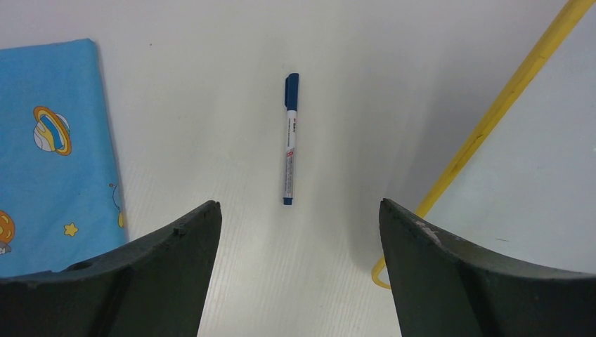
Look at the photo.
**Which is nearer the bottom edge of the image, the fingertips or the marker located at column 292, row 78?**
the fingertips

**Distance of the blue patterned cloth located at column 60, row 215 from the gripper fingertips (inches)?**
roughly 10.6 inches

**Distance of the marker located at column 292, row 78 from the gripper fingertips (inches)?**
roughly 8.3 inches

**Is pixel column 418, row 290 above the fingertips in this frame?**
no

